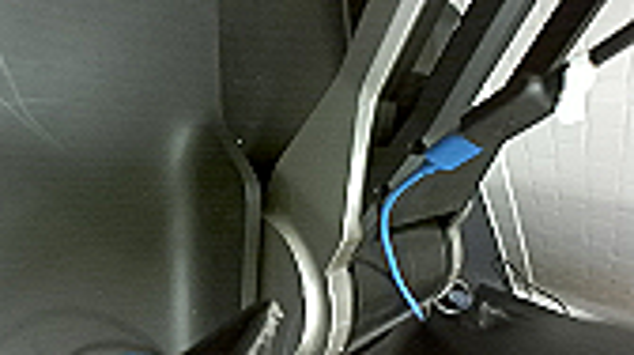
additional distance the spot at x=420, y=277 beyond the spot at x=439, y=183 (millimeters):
40
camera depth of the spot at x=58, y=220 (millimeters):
181
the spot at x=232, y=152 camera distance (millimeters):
221
